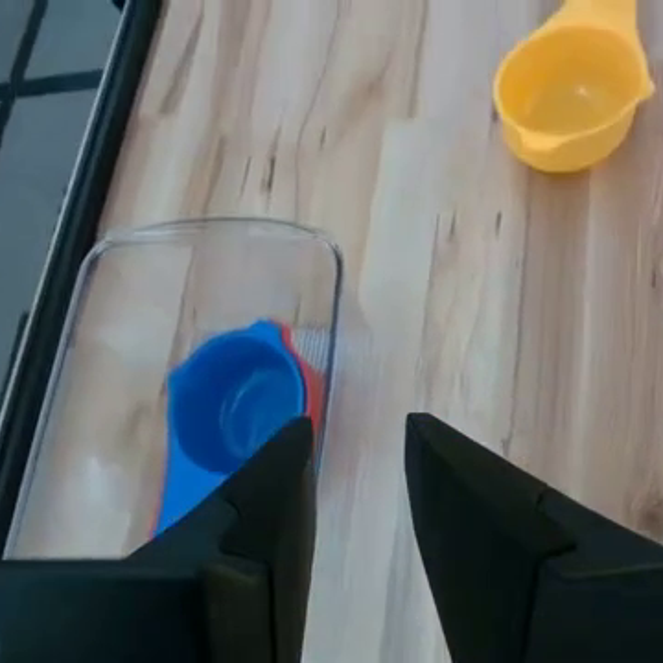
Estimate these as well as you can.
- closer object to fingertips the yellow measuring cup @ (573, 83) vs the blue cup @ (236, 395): The blue cup
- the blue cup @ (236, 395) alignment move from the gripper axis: Left by 0.051 m, down by 0.103 m
